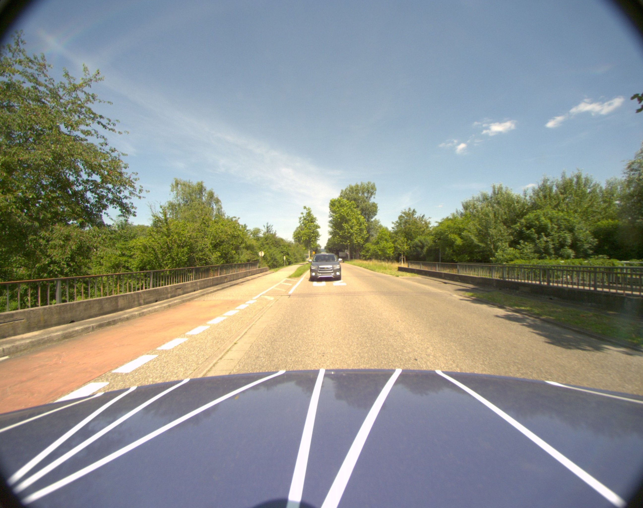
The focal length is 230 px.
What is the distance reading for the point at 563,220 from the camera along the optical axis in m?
20.5

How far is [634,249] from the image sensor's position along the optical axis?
1946 centimetres

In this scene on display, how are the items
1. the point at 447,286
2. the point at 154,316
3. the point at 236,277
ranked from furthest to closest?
the point at 236,277 > the point at 447,286 > the point at 154,316

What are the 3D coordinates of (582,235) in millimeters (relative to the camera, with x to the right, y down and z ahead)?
(22343, -1792, 19426)

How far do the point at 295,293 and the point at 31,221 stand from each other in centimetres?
852

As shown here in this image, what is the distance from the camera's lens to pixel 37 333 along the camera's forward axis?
14.1 feet

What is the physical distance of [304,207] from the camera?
4273 centimetres

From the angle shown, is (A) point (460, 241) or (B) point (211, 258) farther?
(A) point (460, 241)

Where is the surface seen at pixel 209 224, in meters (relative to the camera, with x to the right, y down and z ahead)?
(-11.33, -3.18, 22.65)

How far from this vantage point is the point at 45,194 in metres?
7.64

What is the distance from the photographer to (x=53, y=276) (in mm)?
6939

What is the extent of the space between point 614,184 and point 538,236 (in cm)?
1718

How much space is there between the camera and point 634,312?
16.6 ft

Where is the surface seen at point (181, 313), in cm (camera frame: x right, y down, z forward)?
(-417, 167, 665)

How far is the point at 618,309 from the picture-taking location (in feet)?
17.6

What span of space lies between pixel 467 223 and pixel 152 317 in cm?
3273

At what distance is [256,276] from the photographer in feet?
54.3

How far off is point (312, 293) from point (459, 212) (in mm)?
30544

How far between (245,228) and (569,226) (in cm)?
3081

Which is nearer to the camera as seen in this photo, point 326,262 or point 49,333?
point 49,333

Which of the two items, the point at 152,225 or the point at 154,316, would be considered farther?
the point at 152,225

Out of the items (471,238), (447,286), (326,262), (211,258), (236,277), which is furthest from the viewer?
(471,238)

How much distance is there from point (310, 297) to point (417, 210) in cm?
5607
